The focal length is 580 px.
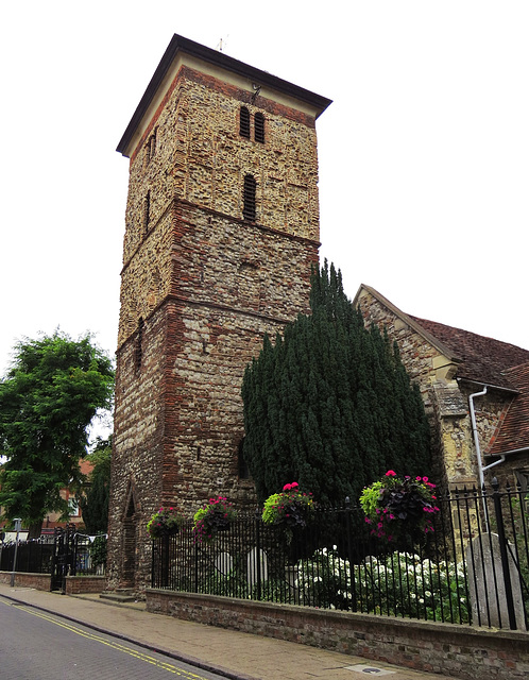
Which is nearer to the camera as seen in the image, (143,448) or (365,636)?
(365,636)

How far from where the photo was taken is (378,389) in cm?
1405

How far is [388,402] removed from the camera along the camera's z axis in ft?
45.9

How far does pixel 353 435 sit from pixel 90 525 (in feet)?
69.1

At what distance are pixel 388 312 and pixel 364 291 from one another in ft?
5.00

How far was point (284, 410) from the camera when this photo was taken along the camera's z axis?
45.9 feet

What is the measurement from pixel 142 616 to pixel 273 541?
410 cm

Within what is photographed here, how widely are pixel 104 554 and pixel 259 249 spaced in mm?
13942

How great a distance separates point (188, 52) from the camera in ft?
70.1

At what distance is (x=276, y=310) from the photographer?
2009 cm

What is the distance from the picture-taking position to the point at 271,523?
1095cm

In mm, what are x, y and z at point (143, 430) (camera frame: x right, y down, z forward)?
(-3820, 2877, 18344)

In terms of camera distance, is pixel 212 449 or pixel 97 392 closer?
pixel 212 449

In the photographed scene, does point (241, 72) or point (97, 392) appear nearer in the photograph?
point (241, 72)

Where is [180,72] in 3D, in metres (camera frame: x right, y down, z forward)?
(-3.11, -9.85, 21.34)

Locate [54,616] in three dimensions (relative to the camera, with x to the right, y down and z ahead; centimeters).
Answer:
(-520, 686, 1434)

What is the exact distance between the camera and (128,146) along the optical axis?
85.8 ft

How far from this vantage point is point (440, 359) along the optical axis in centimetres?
1497

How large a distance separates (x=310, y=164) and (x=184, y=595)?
17141 millimetres

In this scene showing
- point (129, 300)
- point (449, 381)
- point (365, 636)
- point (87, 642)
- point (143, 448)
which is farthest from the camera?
point (129, 300)

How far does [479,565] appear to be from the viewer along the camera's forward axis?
7.07 meters

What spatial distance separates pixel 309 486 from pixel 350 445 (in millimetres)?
1328

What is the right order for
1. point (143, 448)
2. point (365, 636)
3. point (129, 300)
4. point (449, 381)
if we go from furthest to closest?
point (129, 300)
point (143, 448)
point (449, 381)
point (365, 636)
